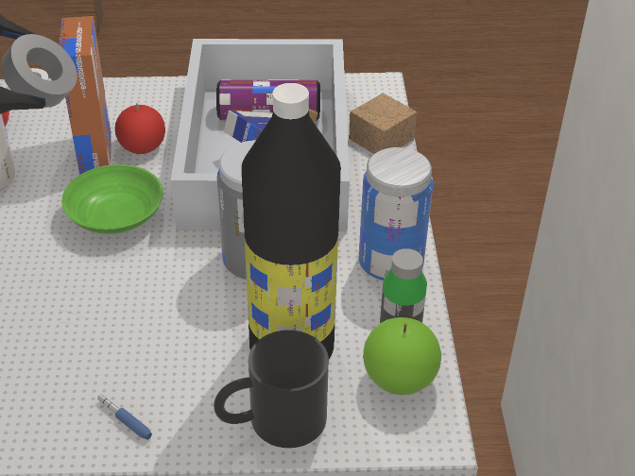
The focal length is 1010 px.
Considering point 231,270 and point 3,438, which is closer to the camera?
point 3,438

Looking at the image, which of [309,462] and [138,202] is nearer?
[309,462]

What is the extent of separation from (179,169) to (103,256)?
131mm

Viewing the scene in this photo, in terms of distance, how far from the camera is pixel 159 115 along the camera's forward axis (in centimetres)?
125.9

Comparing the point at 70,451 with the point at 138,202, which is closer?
the point at 70,451

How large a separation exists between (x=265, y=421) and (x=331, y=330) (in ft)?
0.403

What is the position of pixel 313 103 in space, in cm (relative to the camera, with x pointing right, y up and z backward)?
(-0.5, 17.3, -129.4)

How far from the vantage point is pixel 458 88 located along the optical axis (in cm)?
276.3

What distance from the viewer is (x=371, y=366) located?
0.968 meters

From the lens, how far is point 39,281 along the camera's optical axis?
110.6 centimetres

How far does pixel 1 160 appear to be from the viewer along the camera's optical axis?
1.193 metres

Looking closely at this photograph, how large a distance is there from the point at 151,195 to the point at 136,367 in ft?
0.840

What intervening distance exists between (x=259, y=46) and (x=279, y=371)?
0.527 m

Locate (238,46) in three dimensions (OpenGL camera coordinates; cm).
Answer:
(-10.5, 25.4, -133.7)

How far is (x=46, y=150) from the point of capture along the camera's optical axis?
4.203 feet

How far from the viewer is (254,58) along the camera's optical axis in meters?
1.349

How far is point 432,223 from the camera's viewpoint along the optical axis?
2350 mm
